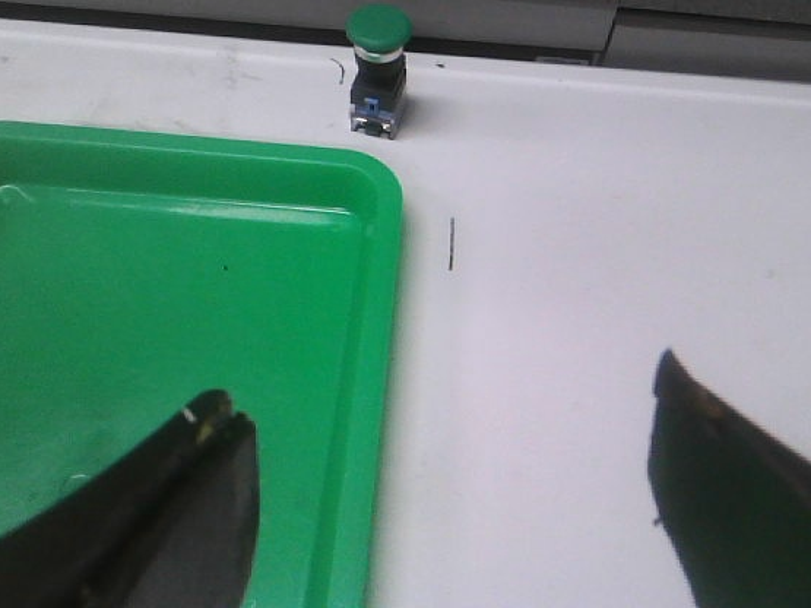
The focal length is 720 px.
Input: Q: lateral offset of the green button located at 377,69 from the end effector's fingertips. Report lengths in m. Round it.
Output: 0.04 meters to the left.
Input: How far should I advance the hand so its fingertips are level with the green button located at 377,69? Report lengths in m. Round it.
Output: 0.33 meters.
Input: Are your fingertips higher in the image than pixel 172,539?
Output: Yes.
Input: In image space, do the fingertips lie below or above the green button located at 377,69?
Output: Below.
